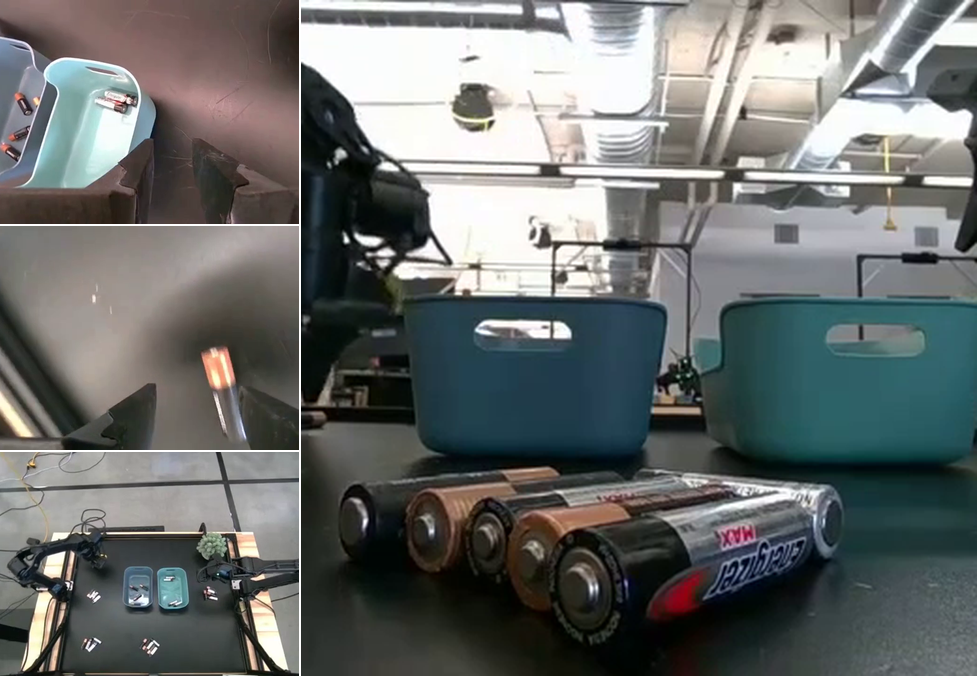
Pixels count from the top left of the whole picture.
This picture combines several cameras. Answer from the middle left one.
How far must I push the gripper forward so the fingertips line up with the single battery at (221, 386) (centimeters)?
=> 0.7 cm
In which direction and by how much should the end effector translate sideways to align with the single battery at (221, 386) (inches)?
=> right 0.5 in
